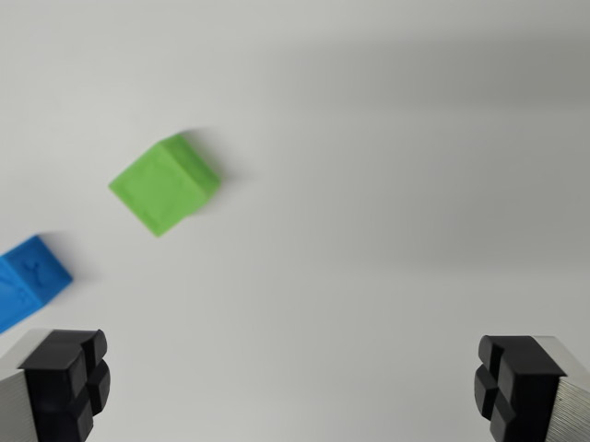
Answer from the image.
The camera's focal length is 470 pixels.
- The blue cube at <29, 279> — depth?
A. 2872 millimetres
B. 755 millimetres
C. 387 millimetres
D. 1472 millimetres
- C
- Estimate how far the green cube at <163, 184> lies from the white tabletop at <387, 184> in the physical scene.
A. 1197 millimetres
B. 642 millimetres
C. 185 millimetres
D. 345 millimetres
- C
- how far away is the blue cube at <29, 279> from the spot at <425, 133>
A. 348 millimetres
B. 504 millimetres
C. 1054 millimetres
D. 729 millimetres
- A
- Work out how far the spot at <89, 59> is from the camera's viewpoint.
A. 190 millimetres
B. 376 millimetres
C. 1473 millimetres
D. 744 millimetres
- B
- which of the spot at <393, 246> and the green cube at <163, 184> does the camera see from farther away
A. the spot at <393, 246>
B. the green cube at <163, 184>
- A
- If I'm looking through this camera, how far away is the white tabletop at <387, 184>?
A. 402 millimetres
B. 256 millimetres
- A
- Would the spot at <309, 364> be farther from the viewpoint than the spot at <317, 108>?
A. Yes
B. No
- A
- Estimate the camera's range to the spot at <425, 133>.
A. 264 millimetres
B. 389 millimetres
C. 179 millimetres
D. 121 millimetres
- B
